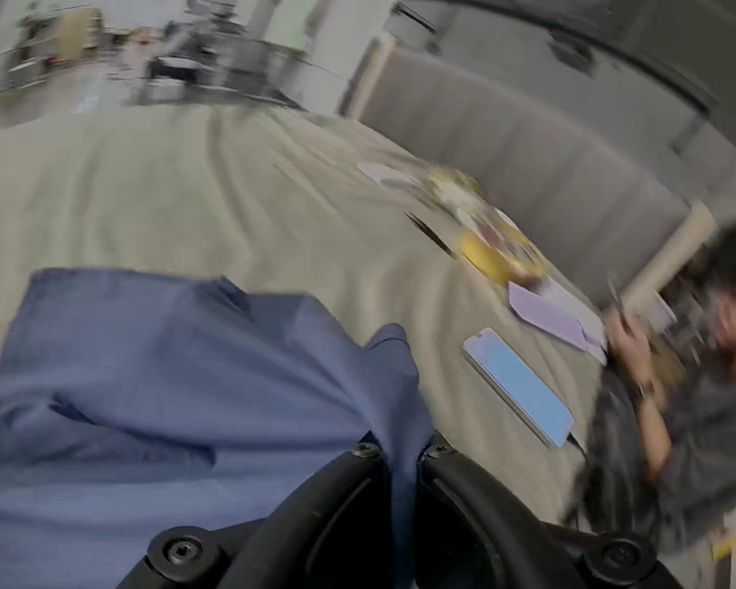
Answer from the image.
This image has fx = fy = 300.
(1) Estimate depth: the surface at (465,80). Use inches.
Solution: approximately 27.2 inches
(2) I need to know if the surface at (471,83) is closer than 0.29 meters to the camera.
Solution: no
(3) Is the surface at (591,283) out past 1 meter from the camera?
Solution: no
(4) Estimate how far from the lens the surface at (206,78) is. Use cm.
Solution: approximately 304.3 centimeters
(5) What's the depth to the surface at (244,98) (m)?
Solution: approximately 2.857 meters
